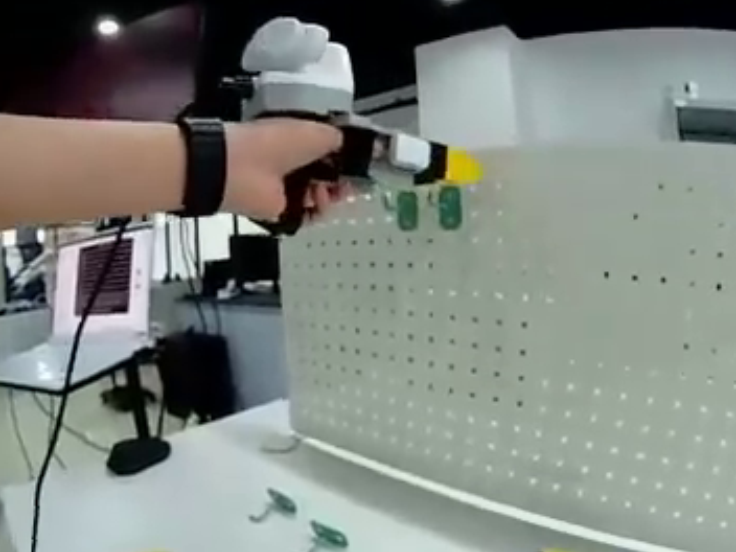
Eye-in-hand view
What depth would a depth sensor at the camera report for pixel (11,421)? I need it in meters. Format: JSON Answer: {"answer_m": 2.372}
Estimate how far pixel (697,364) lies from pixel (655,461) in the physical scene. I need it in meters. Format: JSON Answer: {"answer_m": 0.094}
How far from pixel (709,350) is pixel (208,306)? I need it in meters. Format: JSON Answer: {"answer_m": 2.773}
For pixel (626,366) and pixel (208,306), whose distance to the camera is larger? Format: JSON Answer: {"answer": "pixel (208,306)"}
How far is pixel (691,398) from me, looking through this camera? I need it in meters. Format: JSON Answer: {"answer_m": 0.288}
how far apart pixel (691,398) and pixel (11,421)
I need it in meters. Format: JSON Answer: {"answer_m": 3.706}
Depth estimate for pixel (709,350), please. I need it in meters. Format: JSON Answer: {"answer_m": 0.279}
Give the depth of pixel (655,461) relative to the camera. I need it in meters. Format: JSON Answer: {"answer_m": 0.305}
